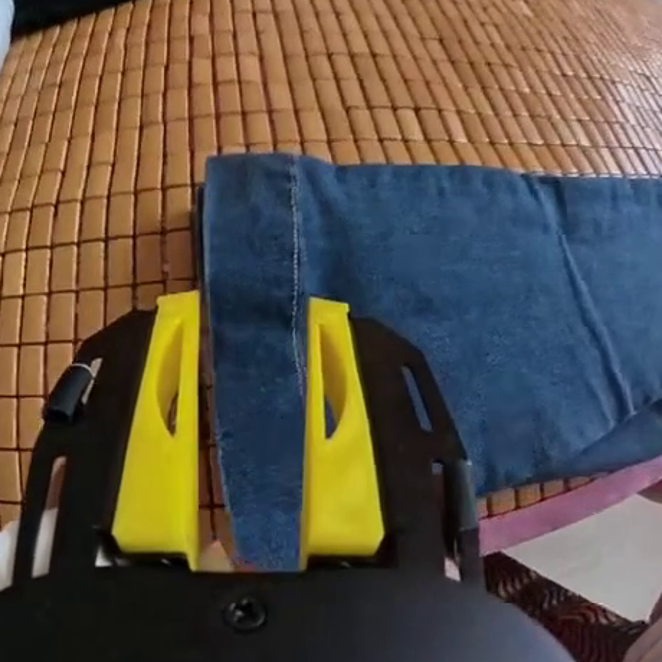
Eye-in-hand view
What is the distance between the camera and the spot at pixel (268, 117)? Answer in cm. 38.1 centimetres
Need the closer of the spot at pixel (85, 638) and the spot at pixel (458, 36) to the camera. the spot at pixel (85, 638)
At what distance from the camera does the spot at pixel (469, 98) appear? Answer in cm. 43.5 centimetres
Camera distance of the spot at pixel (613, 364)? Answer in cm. 35.9 centimetres
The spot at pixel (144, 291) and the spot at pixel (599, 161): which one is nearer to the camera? the spot at pixel (144, 291)
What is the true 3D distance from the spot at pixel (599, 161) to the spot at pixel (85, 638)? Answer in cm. 61.4 centimetres
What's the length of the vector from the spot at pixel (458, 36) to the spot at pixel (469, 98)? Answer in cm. 12.5 centimetres
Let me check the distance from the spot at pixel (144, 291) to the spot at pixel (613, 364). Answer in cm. 45.2 centimetres
